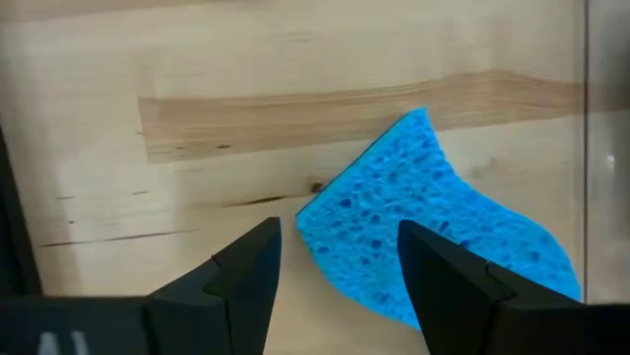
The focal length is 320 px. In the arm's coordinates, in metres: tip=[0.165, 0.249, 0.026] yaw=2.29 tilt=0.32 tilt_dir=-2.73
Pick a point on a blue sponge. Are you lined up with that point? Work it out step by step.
Blue sponge: at (401, 183)
Where the gripper would land: (342, 230)
Gap right in the image: about 0.022 m
Gap up in the image: about 0.018 m
Image right, in the arm's axes = (cos(yaw), sin(yaw)) = (cos(2.29), sin(2.29)) = (-0.659, 0.752)
Image up, in the arm's axes = (-sin(yaw), cos(yaw)) = (-0.752, -0.659)
Move = gap right * image right + gap up * image up = 0.022 * (-0.659, 0.752) + 0.018 * (-0.752, -0.659) = (-0.028, 0.005) m
Goal = tip + move = (0.165, 0.249) + (-0.028, 0.005) = (0.137, 0.254) m
Length of the move = sqrt((-0.028)^2 + 0.005^2) = 0.028 m
Lined up (within 0.02 m)? 0.028 >= 0.02, so no
